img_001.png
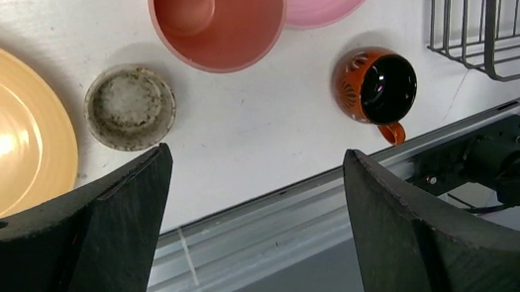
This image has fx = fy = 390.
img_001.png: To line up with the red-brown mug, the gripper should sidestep right.
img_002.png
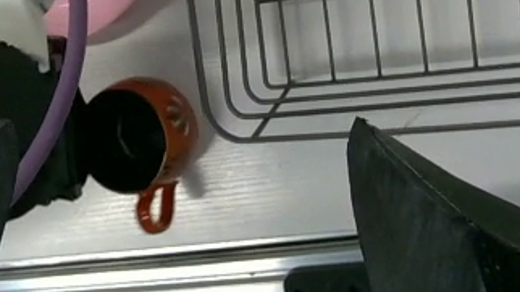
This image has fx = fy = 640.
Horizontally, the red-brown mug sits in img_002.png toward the left.
